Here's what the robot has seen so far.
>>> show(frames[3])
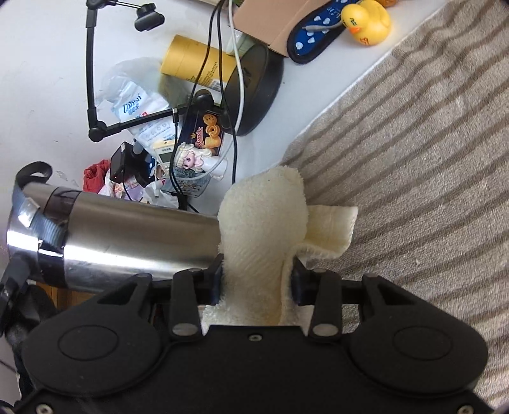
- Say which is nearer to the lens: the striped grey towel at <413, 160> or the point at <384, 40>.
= striped grey towel at <413, 160>
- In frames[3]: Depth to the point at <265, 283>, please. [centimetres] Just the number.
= 10.9
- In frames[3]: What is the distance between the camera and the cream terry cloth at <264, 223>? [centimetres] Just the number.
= 12.3
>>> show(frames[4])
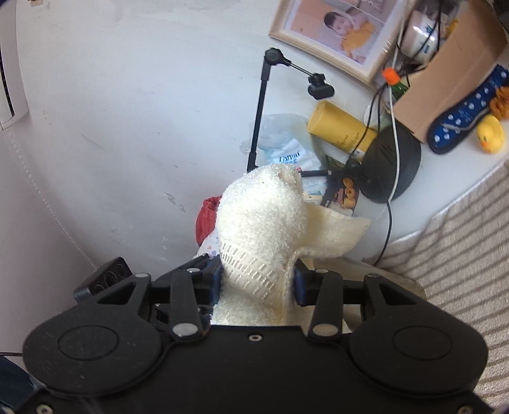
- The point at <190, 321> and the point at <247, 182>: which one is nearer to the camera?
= point at <190, 321>
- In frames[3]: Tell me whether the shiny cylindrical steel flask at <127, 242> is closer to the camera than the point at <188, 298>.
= no
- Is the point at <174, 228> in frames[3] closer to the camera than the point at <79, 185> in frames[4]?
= yes
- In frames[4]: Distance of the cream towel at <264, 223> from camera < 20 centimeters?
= yes
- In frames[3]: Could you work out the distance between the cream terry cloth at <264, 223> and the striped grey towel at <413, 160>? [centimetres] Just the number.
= 10.1
